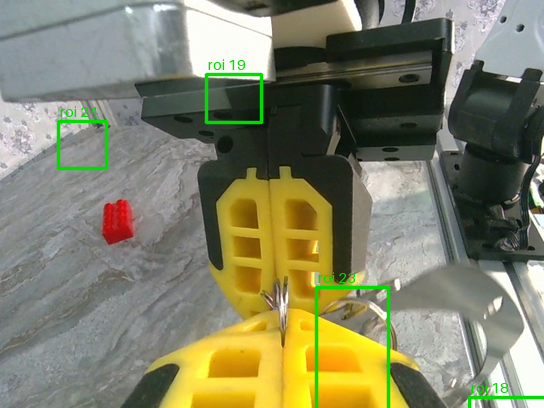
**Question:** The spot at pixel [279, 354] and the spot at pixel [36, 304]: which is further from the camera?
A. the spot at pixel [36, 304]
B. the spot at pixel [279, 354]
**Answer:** A

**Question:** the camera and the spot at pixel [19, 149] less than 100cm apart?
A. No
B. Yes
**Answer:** B

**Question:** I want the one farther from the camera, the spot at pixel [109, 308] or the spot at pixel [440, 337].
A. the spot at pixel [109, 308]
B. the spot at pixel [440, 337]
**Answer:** A

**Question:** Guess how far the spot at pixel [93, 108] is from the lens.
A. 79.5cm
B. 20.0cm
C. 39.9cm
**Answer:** A

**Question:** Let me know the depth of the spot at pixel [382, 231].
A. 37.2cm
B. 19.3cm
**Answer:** A

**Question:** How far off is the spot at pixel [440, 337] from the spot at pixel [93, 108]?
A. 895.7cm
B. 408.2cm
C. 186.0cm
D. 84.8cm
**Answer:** D

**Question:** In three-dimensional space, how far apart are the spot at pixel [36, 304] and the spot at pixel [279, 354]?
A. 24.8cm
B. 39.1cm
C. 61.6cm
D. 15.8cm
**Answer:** B

